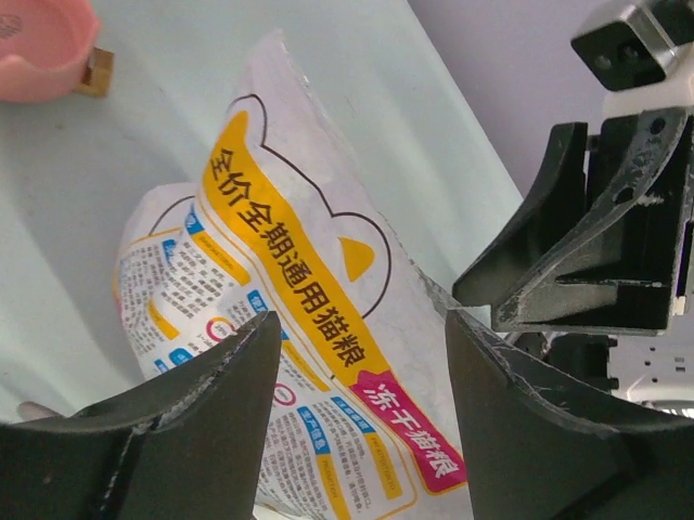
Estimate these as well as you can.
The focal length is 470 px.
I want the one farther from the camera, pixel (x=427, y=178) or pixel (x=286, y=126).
Pixel (x=427, y=178).
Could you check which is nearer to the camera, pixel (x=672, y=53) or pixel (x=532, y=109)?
Pixel (x=672, y=53).
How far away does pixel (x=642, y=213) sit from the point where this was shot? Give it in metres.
0.201 m.
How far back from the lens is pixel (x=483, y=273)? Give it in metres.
0.244 m.
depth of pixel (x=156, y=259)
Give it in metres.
0.300 m.
